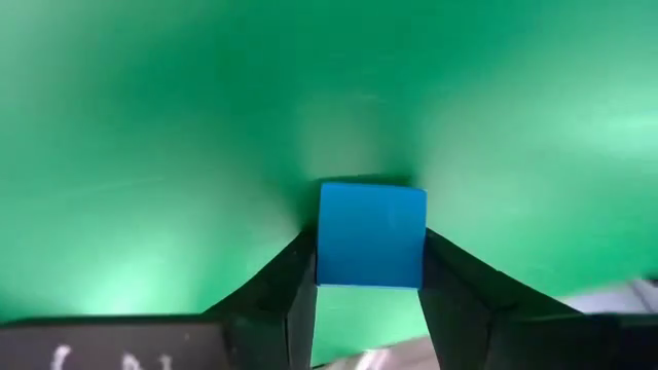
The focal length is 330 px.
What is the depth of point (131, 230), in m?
0.104
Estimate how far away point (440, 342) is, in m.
0.081
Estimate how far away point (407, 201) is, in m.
0.093
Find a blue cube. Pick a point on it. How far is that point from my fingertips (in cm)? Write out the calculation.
Where the fingertips would meet: pixel (362, 246), depth ~ 11.0 cm
Blue cube: pixel (371, 227), depth ~ 9.1 cm
Ahead = object depth - fingertip depth = 9.1 - 11.0 = -1.9 cm
Right of the fingertips ~ 0.1 cm
Down from the fingertips ~ -0.8 cm
Straight-line distance = sqrt(ahead**2 + right**2 + down**2) = sqrt((-1.9)**2 + 0.1**2 + (-0.8)**2) = 2.1 cm
